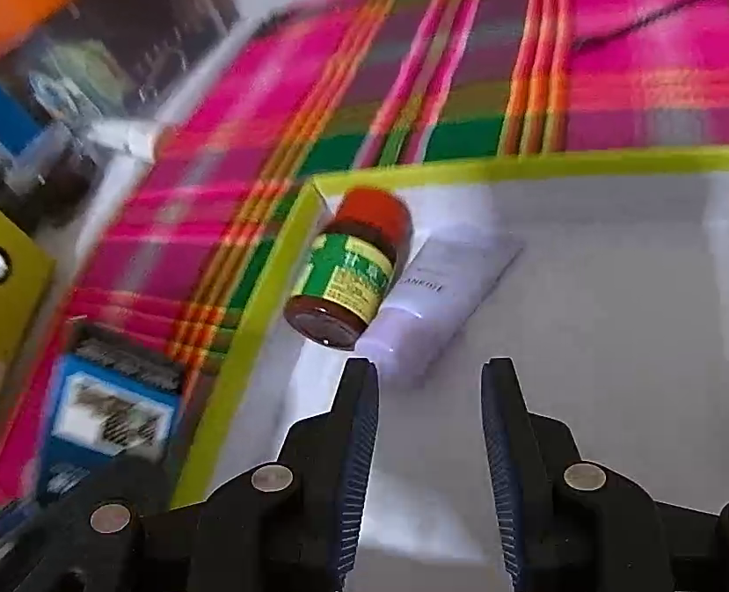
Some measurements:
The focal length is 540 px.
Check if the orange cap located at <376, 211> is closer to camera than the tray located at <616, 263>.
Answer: No
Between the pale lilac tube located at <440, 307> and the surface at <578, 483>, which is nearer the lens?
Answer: The surface at <578, 483>
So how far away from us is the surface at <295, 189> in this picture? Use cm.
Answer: 27.4 cm
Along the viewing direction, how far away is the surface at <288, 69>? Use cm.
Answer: 37.0 cm
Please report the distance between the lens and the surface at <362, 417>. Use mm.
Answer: 108 mm
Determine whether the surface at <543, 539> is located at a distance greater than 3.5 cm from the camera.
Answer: Yes
